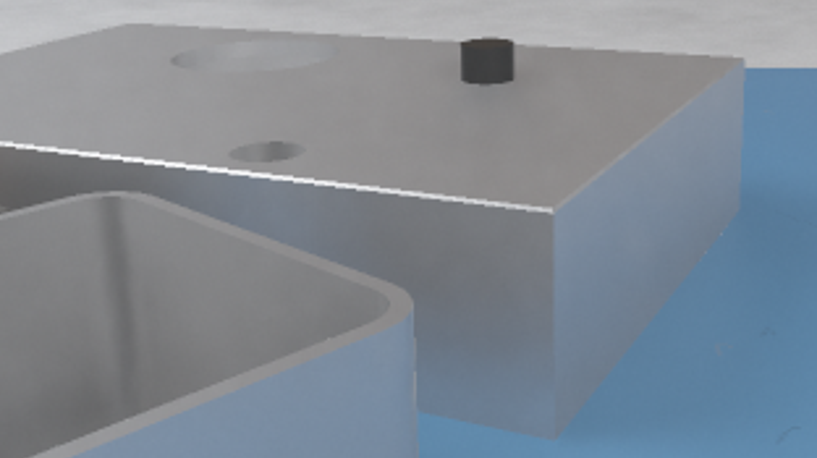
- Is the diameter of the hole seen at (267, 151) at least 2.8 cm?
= no
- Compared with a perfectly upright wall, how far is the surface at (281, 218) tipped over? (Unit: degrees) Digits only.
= 0
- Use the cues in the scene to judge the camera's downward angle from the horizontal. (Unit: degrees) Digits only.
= 19
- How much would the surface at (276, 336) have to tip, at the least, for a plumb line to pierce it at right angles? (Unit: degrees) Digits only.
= 90
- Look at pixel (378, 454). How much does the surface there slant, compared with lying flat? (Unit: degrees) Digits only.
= 90
